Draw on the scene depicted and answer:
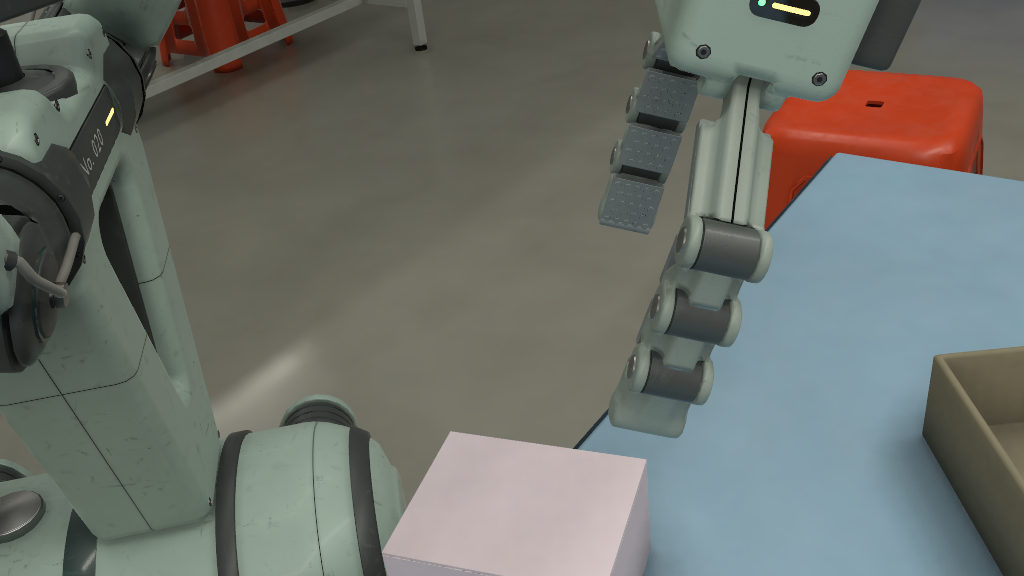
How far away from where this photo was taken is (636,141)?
398 millimetres

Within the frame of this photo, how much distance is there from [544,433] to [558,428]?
0.028 m

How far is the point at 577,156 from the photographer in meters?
2.753

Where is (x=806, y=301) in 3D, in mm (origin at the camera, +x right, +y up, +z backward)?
(217, -10, -720)

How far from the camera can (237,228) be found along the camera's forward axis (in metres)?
2.601

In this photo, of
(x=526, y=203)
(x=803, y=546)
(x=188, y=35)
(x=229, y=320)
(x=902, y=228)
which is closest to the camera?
(x=803, y=546)

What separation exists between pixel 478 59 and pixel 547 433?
2098 millimetres

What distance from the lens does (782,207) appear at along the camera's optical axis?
1692 mm

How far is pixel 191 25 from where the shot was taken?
12.137 feet

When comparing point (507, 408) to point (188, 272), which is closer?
point (507, 408)

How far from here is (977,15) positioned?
132.72 inches

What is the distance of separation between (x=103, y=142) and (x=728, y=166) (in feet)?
2.036

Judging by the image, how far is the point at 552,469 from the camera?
19.85 inches

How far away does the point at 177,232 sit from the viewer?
8.595 ft

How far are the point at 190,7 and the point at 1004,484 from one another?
3.677 m

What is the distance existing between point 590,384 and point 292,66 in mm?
2324

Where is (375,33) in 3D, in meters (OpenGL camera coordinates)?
(-0.553, 1.031, -3.955)

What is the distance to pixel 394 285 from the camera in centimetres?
226.4

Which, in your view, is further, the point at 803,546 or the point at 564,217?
the point at 564,217

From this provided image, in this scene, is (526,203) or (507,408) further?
(526,203)

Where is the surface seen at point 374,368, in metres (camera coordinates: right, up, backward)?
(-0.281, -0.164, -1.995)

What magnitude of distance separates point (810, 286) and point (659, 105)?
390mm

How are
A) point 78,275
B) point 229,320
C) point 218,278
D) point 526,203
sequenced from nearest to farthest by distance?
point 78,275 → point 229,320 → point 218,278 → point 526,203
